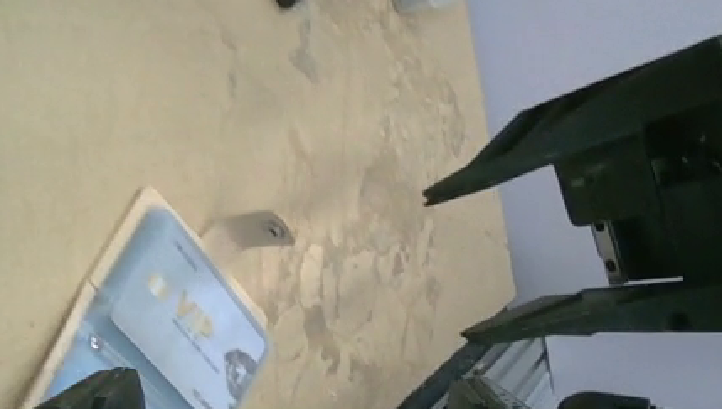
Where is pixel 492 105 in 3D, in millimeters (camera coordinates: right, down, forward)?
(146, -109, 833)

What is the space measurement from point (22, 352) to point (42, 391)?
1.6 cm

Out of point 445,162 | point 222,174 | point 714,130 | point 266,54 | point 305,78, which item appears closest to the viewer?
point 714,130

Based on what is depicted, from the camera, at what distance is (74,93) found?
30.4 cm

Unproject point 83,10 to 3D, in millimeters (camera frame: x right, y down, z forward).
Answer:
(-121, -83, 316)

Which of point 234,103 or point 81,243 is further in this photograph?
point 234,103

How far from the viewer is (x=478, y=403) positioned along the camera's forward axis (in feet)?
0.392

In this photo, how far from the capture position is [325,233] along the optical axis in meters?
0.465

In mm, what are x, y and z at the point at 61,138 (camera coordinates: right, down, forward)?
(-122, -26, 293)

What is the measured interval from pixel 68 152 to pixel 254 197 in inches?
4.99

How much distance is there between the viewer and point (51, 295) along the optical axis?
27.7cm

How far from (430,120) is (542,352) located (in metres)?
0.352

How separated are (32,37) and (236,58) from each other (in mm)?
136

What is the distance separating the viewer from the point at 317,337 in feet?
1.441

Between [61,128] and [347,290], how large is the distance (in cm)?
23.6

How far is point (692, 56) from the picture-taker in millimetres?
268

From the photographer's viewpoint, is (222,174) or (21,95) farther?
(222,174)

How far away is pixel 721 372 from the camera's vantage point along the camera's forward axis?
762 millimetres

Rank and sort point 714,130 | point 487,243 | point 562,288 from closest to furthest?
point 714,130 → point 487,243 → point 562,288

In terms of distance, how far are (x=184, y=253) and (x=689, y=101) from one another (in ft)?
0.699

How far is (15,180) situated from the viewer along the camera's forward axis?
0.272 meters

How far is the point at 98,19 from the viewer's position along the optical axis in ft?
1.060
